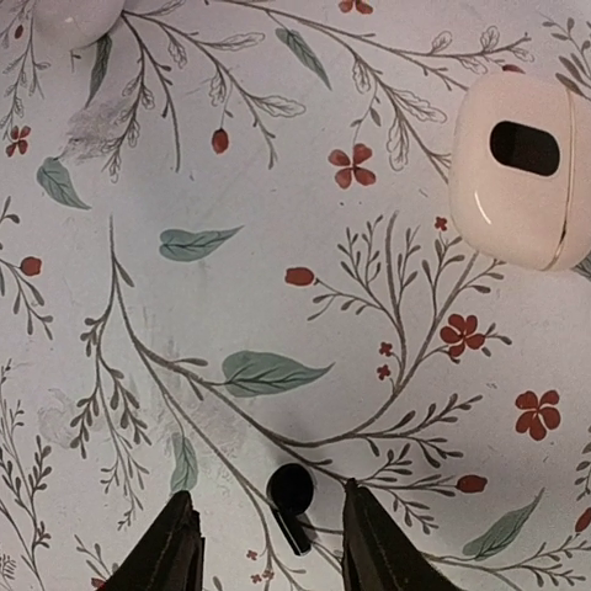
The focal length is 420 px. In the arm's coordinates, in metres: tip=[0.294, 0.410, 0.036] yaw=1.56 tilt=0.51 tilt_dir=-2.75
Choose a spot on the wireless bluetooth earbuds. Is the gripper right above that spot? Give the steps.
Wireless bluetooth earbuds: at (291, 488)
Spot straight below the gripper: (288, 469)
Offset right in the picture ≈ 0.000 m
Offset up in the picture ≈ -0.006 m
Picture right, in the arm's axes = (cos(yaw), sin(yaw)) = (cos(1.56), sin(1.56)) = (0.011, 1.000)
Picture up, in the arm's axes = (-sin(yaw), cos(yaw)) = (-1.000, 0.011)
Move = offset right · picture right + offset up · picture up = 0.000 · (0.011, 1.000) + (-0.006) · (-1.000, 0.011) = (0.006, 0.000) m
New position = tip + move = (0.294, 0.410) + (0.006, 0.000) = (0.300, 0.410) m
Distance to move = √(0.006² + 0.000²) = 0.006 m
Lined up (within 0.02 m)? 0.006 < 0.02, so yes
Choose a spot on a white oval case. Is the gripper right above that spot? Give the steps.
White oval case: at (531, 172)
Spot straight below the gripper: (288, 469)
Offset right in the picture ≈ 0.065 m
Offset up in the picture ≈ 0.079 m
Picture right, in the arm's axes = (cos(yaw), sin(yaw)) = (cos(1.56), sin(1.56)) = (0.011, 1.000)
Picture up, in the arm's axes = (-sin(yaw), cos(yaw)) = (-1.000, 0.011)
Move = offset right · picture right + offset up · picture up = 0.065 · (0.011, 1.000) + 0.079 · (-1.000, 0.011) = (-0.078, 0.066) m
New position = tip + move = (0.294, 0.410) + (-0.078, 0.066) = (0.216, 0.476) m
Distance to move = √((-0.078)² + 0.066²) = 0.102 m
Lined up (within 0.02 m)? 0.102 ≥ 0.02, so no
